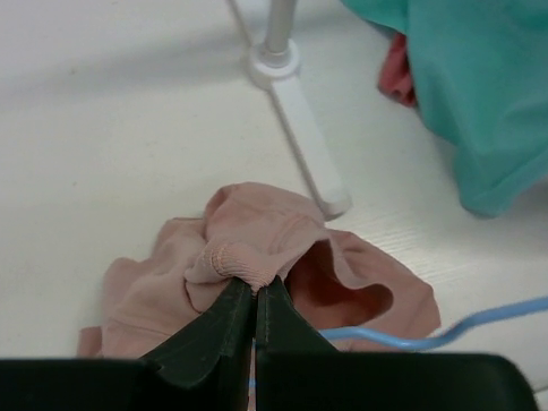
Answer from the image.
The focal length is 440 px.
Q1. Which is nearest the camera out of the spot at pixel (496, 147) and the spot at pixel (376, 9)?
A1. the spot at pixel (496, 147)

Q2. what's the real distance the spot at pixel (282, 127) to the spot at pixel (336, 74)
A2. around 9.1 centimeters

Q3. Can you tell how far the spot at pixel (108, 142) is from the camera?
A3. around 47.9 centimeters

